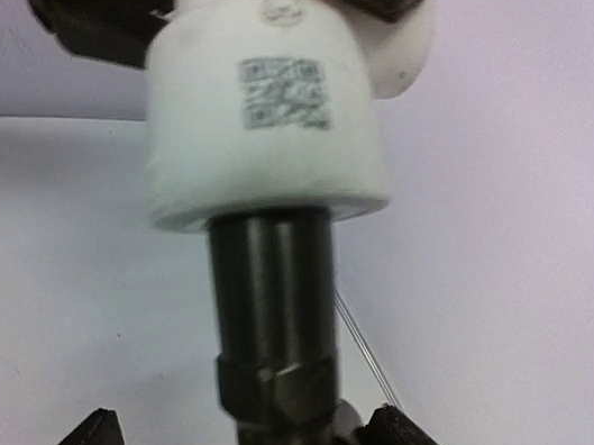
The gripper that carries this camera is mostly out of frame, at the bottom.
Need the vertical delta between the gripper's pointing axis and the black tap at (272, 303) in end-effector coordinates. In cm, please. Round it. up 6
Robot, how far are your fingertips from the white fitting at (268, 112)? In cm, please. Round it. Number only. 8
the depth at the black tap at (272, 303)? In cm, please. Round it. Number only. 5
